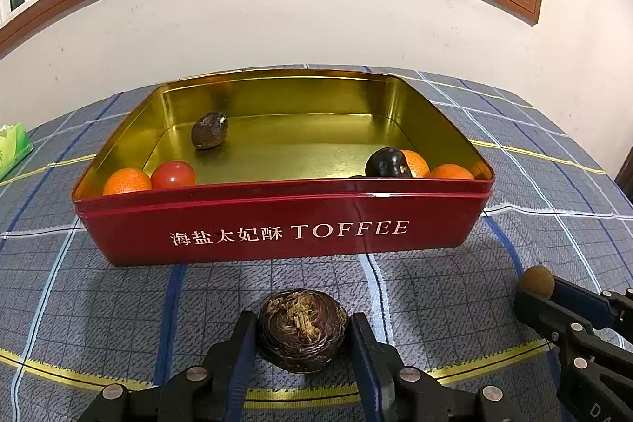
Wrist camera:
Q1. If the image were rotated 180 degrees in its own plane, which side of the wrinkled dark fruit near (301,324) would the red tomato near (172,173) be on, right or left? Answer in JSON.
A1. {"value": "right"}

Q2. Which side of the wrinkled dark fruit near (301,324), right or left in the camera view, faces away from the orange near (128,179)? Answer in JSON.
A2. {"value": "right"}

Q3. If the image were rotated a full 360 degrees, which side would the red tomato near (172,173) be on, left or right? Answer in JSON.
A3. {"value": "left"}

